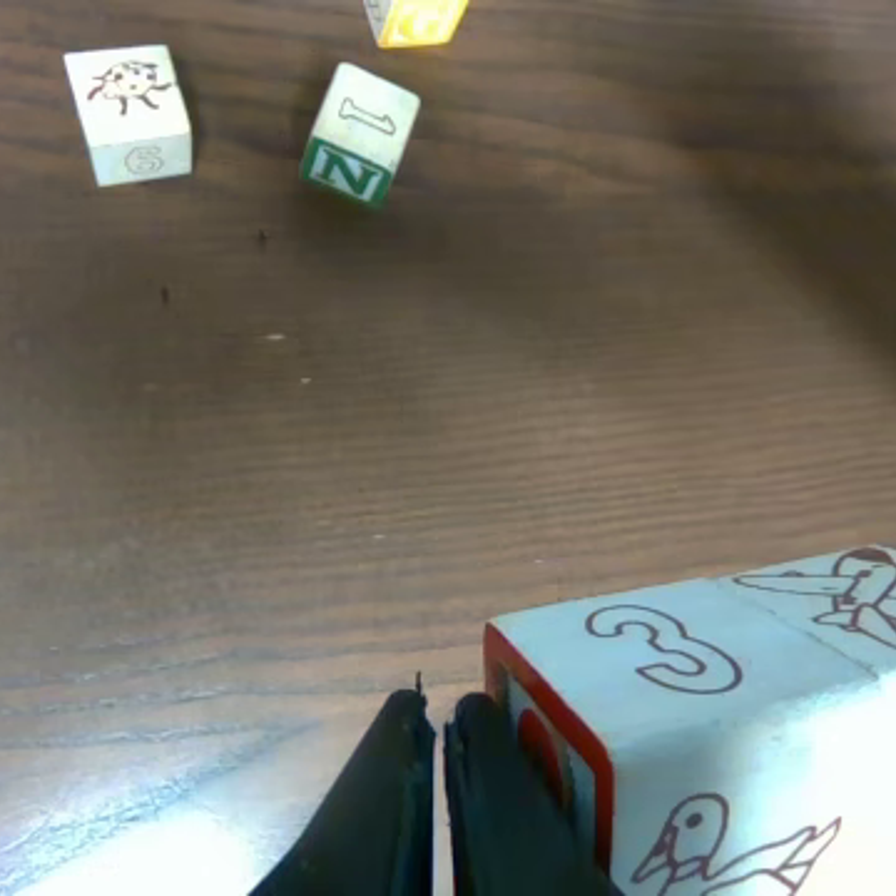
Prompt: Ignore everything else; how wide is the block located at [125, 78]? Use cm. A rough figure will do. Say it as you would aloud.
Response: three centimetres

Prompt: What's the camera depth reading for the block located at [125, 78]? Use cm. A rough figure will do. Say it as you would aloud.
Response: twenty-four centimetres

